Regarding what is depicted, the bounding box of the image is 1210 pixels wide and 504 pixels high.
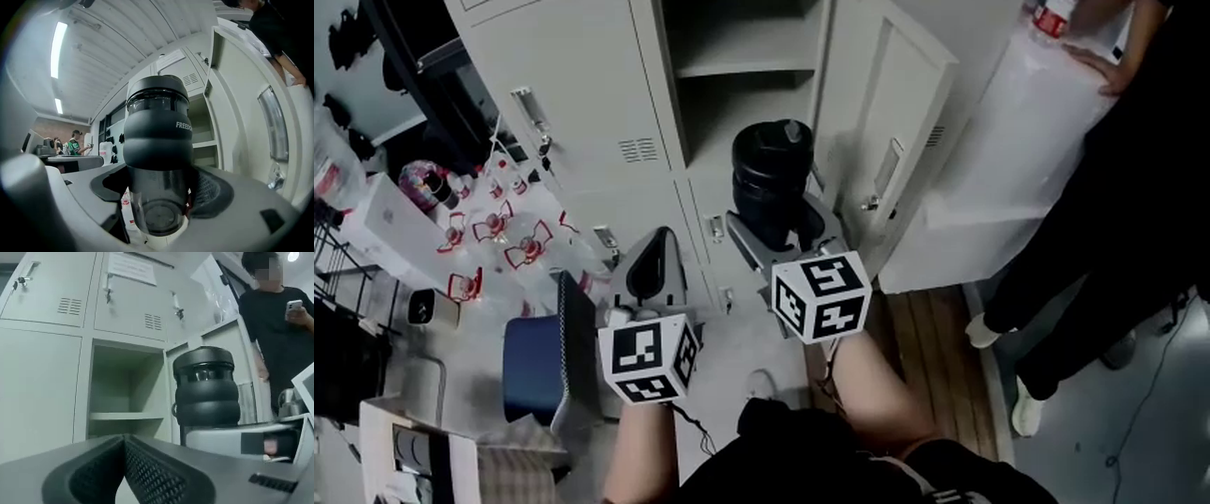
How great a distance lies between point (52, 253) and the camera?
34.1 centimetres

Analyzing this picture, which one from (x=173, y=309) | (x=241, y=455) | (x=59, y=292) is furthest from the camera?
(x=173, y=309)

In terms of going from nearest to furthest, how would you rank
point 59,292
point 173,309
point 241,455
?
1. point 241,455
2. point 59,292
3. point 173,309

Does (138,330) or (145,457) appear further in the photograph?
(138,330)

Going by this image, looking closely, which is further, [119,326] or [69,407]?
[119,326]

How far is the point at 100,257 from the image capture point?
0.451m

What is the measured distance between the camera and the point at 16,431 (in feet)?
0.750

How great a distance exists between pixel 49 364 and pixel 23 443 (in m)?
0.215

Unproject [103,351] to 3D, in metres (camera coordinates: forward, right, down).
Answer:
(0.507, -0.202, -0.102)

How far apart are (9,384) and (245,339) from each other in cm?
58.2

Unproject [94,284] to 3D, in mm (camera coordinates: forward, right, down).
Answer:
(411, -212, -337)

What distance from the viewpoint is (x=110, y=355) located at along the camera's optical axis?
563 mm

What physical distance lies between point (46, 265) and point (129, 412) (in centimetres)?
81.3

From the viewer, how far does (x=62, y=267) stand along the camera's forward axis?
1.169 feet

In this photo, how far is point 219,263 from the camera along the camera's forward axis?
279.7cm

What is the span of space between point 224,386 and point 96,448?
150 mm

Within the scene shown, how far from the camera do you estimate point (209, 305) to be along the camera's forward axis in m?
0.738

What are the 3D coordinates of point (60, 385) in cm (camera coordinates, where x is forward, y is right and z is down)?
(30.6, -24.2, 2.2)

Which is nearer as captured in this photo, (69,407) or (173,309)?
(69,407)

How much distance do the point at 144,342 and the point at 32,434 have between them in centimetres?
42.1

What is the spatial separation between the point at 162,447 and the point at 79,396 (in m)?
0.308

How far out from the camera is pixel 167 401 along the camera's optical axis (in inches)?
18.41

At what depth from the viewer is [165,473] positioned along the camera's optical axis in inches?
2.81
